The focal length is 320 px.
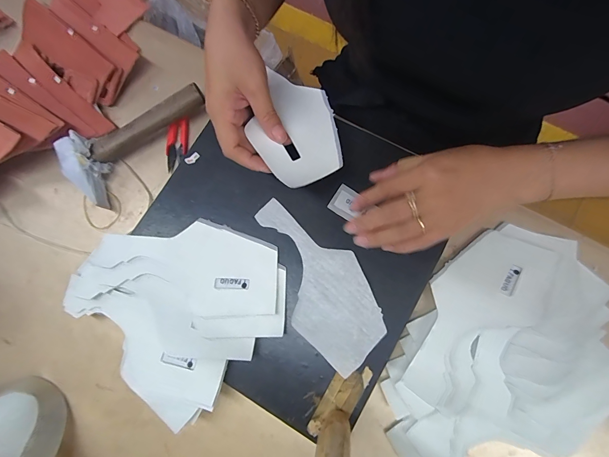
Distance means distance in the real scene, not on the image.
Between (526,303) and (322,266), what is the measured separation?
20.5 cm

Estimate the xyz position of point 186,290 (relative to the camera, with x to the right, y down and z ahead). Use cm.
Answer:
(-11.8, 6.3, 33.8)

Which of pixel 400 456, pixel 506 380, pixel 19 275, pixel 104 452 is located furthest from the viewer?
pixel 19 275

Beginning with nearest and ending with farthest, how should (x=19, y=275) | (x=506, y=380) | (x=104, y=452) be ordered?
1. (x=506, y=380)
2. (x=104, y=452)
3. (x=19, y=275)

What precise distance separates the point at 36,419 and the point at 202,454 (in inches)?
6.31

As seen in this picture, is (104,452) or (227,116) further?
(104,452)

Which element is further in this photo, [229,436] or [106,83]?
[106,83]

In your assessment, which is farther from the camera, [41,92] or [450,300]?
[41,92]

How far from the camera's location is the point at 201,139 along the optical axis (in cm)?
38.3

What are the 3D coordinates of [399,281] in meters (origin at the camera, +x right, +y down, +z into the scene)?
(0.097, 0.053, 0.319)

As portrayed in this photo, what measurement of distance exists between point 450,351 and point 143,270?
12.58 inches

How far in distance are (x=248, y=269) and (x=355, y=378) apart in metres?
0.154

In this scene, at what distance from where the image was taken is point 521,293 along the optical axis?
0.306 m

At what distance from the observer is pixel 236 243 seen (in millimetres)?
350

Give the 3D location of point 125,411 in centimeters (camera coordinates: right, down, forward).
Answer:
(-18.6, 19.3, 35.8)

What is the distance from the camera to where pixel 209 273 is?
342 mm

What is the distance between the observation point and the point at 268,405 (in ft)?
1.058

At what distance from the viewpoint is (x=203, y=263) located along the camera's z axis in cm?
34.6

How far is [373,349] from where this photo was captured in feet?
1.048

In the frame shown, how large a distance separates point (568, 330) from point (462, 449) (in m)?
0.151

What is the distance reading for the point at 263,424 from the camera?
0.337 m

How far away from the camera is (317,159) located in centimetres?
32.5

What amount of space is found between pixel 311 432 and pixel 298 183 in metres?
0.238
